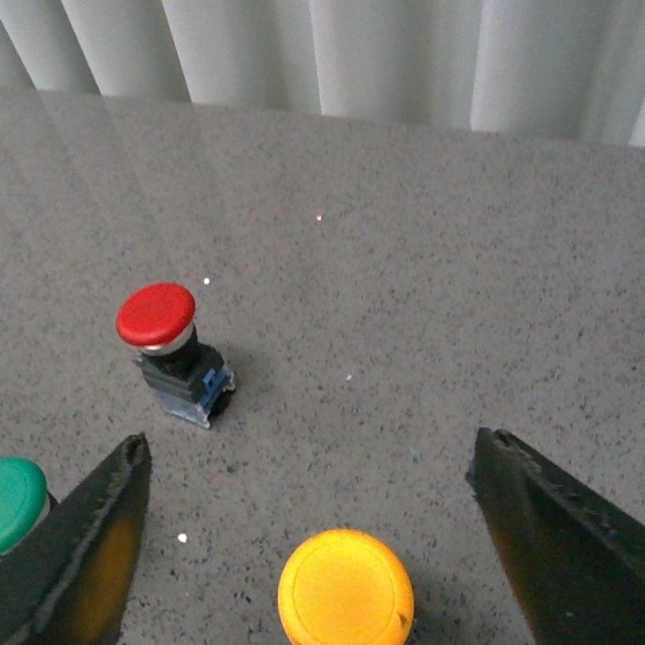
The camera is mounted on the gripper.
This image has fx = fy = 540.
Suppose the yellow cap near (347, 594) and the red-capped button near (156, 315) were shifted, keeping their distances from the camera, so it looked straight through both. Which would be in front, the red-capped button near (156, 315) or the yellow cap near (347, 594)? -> The yellow cap
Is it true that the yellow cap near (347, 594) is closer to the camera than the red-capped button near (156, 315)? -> Yes
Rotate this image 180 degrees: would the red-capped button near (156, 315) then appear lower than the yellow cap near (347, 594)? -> Yes
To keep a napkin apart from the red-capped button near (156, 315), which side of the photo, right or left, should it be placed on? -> Right
